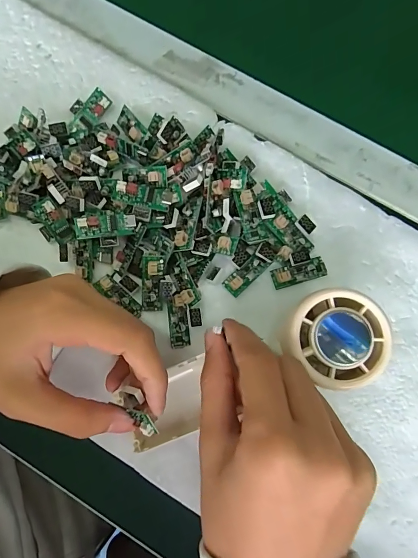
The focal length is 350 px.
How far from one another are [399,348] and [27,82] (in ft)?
1.13

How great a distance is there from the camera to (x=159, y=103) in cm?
27.6

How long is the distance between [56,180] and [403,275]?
9.91 inches

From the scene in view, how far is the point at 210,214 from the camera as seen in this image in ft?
0.77

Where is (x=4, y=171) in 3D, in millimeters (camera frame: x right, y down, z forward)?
(-148, -77, 250)

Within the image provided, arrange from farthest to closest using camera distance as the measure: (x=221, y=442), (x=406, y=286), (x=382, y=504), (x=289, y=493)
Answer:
(x=406, y=286) > (x=382, y=504) > (x=221, y=442) > (x=289, y=493)

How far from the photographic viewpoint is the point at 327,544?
144mm

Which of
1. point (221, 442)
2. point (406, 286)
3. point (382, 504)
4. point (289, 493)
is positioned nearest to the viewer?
point (289, 493)

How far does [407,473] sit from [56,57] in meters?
0.40

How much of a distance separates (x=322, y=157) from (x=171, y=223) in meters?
0.14

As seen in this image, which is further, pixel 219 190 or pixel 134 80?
pixel 134 80

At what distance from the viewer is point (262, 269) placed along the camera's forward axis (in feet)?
0.82

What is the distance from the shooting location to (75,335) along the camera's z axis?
0.554ft

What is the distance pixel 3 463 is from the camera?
1.036 ft

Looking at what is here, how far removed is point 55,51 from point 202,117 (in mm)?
130

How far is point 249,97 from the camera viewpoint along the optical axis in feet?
0.96

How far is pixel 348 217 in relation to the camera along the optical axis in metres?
0.26

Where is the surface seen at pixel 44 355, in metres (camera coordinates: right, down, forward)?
(-0.086, 0.040, 0.176)

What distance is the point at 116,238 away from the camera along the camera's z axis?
0.24 meters

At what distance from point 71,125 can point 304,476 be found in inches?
10.58

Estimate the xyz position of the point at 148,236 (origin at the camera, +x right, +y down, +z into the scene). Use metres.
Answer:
(-0.043, -0.030, 0.248)

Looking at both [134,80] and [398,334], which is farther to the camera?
[134,80]
